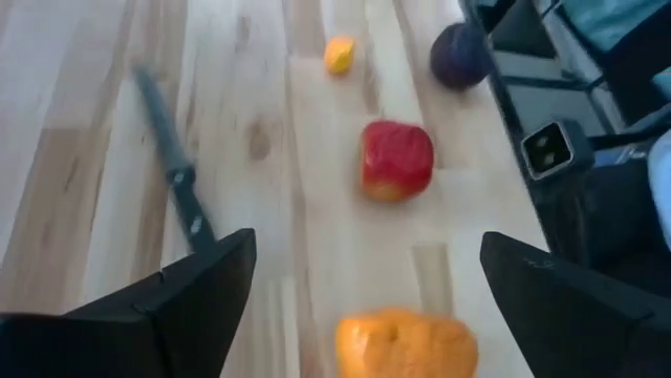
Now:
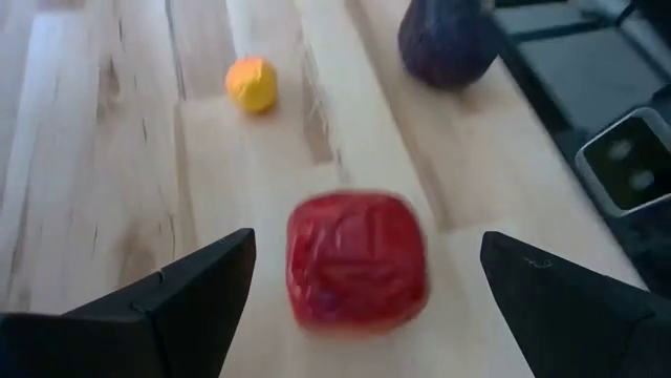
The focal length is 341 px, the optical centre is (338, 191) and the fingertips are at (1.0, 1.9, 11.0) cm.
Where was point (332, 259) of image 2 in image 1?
[388, 150]
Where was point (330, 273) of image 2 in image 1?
[387, 155]
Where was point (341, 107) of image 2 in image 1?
[387, 84]
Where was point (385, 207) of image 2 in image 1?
[417, 130]
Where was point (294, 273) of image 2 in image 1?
[367, 154]
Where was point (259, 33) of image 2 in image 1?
[341, 23]
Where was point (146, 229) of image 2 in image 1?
[266, 122]
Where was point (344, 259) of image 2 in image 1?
[395, 149]
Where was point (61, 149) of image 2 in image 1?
[213, 64]
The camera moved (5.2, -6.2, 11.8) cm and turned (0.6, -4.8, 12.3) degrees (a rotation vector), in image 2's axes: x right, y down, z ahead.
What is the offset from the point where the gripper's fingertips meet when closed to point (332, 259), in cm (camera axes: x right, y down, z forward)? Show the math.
Match in image 1: (388, 150)
Lens distortion: small
Corrected for the turn = (388, 150) rotated by (-0.6, 4.8, -12.3) degrees = (408, 140)
Shift in y = 140 - 259 = -119 px
Pixels from centre = 140 - 191 = -51 px
Depth = (focal length * move down - pixels from centre * move ahead) / shift = (341 * (-6.2) - (-51) * 11.8) / (-119) = (-2114.2 - (-601.8)) / (-119) = -1512.4 / (-119) = 12.7 cm
Right of the camera = (x - centre x) * depth / focal length = (332 - 338) * 12.7 / 341 = -0.2 cm
Down from the camera = (y - centre y) * depth / focal length = (259 - 191) * 12.7 / 341 = 2.5 cm
From the fingertips = (right, down, depth) - fingertips = (-0.2, 2.5, 12.7) - (1.0, 1.9, 11.0) = (-1.2, 0.6, 1.7) cm
Between the fingers? maybe
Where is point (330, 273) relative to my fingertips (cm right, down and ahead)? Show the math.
Match in image 1: (387, 155)
Lens distortion: small
Corrected for the turn = (387, 155) rotated by (-0.6, 4.8, -12.3) degrees = (408, 145)
Shift in y = 145 - 273 = -128 px
Pixels from centre = 145 - 191 = -46 px
Depth = (focal length * move down - pixels from centre * move ahead) / shift = (341 * (-6.2) - (-46) * 11.8) / (-128) = (-2114.2 - (-542.8)) / (-128) = -1571.4 / (-128) = 12.3 cm
Right of the camera = (x - centre x) * depth / focal length = (330 - 338) * 12.3 / 341 = -0.3 cm
Down from the camera = (y - centre y) * depth / focal length = (273 - 191) * 12.3 / 341 = 3.0 cm
From the fingertips = (right, down, depth) - fingertips = (-0.3, 3.0, 12.3) - (1.0, 1.9, 11.0) = (-1.3, 1.1, 1.3) cm
Between the fingers? maybe
